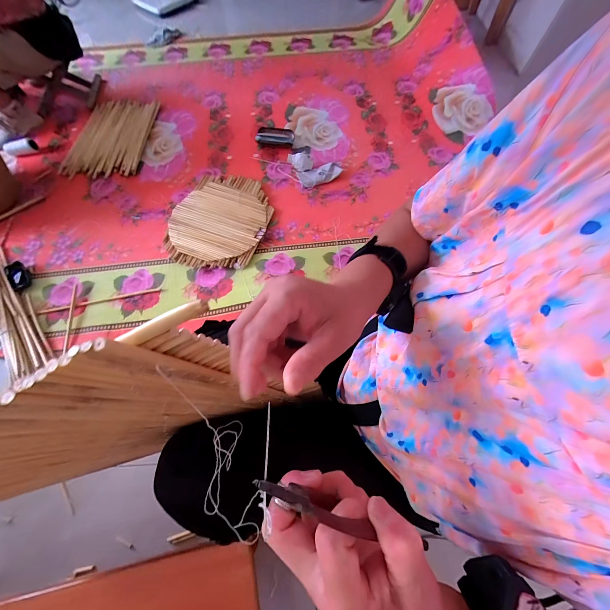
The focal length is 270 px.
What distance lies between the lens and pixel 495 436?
20.4 cm

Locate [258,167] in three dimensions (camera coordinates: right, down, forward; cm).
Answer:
(-17.4, -51.4, 100.9)

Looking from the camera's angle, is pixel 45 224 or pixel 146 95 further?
pixel 146 95

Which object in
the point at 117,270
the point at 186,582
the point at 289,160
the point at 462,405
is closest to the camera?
the point at 462,405

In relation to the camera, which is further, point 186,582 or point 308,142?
point 308,142

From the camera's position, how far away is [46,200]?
100.3cm

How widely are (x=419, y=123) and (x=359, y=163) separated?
358 mm

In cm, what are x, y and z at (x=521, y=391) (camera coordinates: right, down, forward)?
(14.6, 5.8, 18.2)

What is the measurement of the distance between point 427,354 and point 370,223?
30.02 inches

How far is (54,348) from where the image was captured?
0.78m

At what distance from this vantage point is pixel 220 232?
35.23 inches

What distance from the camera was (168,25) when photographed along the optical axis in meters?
1.33

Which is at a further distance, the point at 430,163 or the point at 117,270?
the point at 430,163

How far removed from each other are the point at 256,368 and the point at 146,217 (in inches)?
39.75

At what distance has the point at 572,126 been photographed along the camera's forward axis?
0.554ft

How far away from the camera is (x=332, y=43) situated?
115.0cm

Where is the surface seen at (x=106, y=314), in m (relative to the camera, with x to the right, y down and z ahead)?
(-0.597, 0.028, 0.808)

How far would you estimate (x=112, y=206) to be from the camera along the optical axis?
0.96 m

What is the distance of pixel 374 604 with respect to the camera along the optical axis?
0.480 feet

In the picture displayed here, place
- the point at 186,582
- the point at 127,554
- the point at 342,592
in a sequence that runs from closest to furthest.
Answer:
the point at 342,592
the point at 186,582
the point at 127,554

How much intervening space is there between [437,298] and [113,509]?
2.829 feet

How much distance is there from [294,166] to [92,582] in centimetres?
112.5

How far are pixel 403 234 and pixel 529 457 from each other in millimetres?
234
